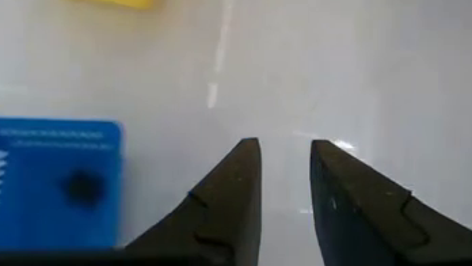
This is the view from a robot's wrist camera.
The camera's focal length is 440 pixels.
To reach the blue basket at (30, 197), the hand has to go left.
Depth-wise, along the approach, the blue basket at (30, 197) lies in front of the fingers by 7.1in.
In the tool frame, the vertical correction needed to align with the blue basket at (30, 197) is 5.4in down.
